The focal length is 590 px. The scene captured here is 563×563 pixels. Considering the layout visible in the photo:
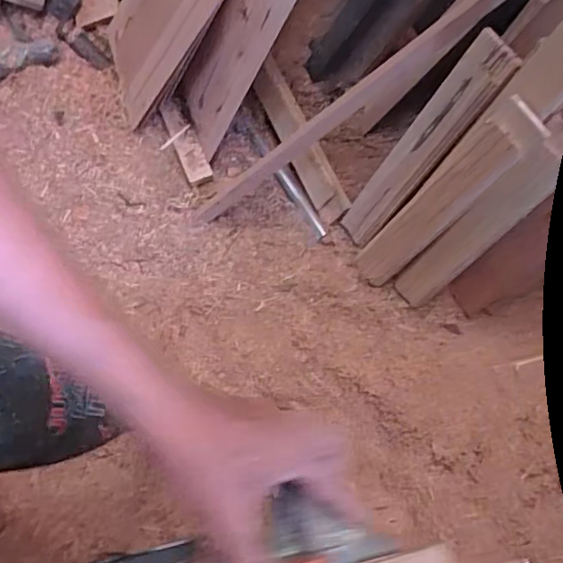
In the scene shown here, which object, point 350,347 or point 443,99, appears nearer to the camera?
point 443,99

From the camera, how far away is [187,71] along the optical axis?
125.6cm

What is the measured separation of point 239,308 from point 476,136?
1.905 feet

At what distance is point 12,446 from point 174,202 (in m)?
0.813

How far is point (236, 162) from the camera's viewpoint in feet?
4.350

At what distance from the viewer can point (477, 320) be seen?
4.067ft

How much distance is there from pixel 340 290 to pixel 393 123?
419mm

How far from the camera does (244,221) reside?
1.306 m

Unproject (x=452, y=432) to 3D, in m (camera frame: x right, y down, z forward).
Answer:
(0.329, 0.290, 1.139)

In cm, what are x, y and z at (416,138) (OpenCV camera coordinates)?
(24.1, -25.5, 105.3)

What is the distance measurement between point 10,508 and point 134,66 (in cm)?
97.3

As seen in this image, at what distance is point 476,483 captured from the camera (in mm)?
1097

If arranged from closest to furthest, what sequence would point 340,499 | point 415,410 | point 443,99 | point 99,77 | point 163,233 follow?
point 340,499 → point 443,99 → point 415,410 → point 163,233 → point 99,77

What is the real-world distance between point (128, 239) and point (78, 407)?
0.684 metres

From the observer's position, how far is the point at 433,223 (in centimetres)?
103.4

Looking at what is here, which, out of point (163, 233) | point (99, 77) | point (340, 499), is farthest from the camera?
point (99, 77)

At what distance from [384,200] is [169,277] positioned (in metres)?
0.467

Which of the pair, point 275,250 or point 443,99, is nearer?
point 443,99

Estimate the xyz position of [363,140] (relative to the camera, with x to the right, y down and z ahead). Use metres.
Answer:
(0.184, -0.317, 1.332)

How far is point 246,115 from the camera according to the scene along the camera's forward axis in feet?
4.514

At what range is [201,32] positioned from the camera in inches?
45.75

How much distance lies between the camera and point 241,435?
0.337 meters

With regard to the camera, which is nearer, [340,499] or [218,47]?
[340,499]
